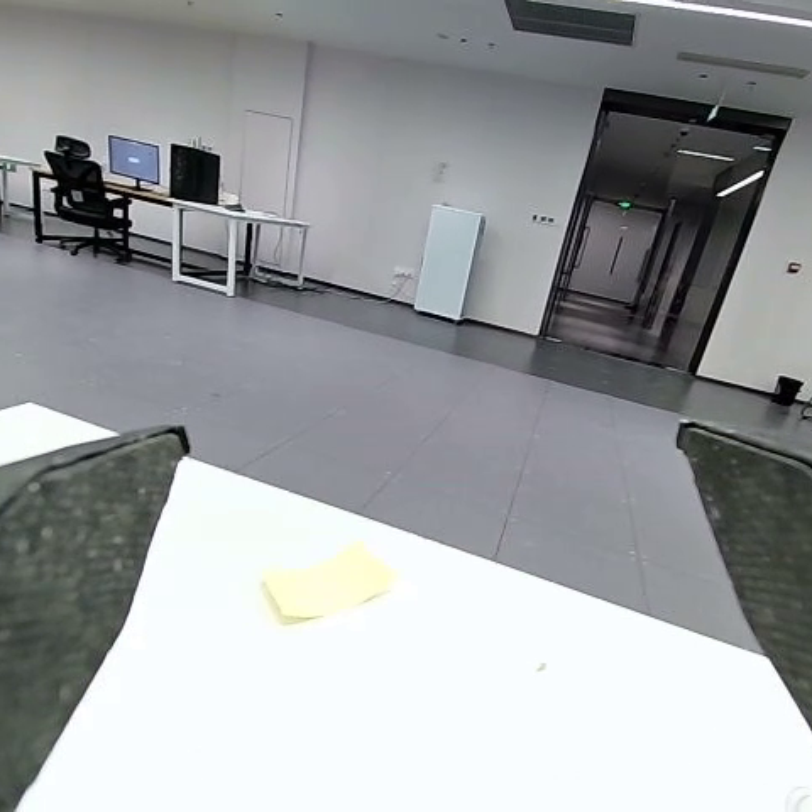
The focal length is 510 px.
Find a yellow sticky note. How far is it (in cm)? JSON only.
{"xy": [320, 591], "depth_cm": 36.6}
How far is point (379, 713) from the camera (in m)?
0.287
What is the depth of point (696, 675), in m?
0.367
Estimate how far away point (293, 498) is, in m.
0.478
